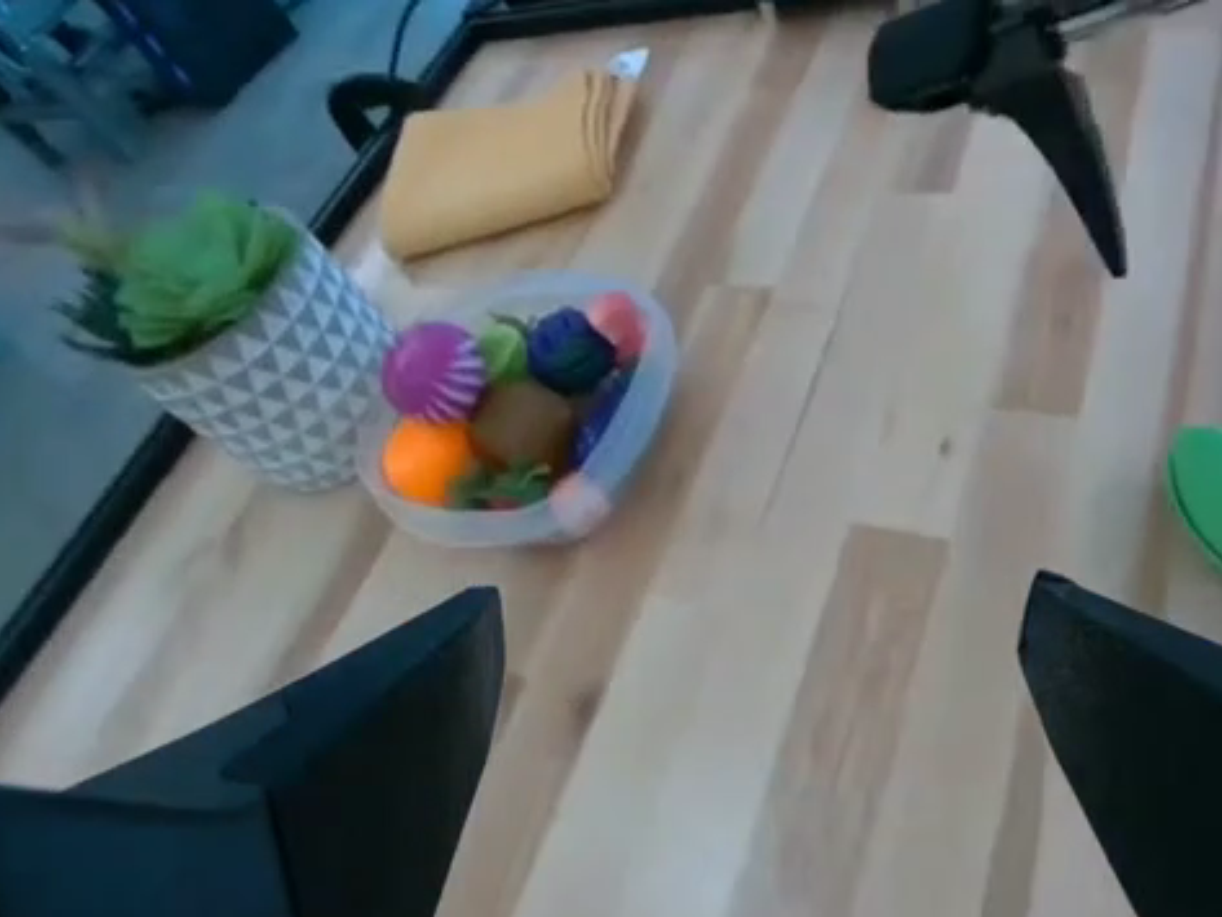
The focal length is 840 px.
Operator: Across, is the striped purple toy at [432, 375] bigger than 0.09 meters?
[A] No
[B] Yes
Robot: [A] No
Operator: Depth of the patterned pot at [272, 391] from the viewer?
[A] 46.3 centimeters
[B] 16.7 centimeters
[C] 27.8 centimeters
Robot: [A] 46.3 centimeters
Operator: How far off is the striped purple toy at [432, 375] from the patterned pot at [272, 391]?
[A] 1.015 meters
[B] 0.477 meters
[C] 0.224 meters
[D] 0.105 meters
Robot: [D] 0.105 meters
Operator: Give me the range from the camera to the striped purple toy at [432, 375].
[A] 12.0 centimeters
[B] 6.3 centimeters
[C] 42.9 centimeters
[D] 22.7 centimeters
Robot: [C] 42.9 centimeters
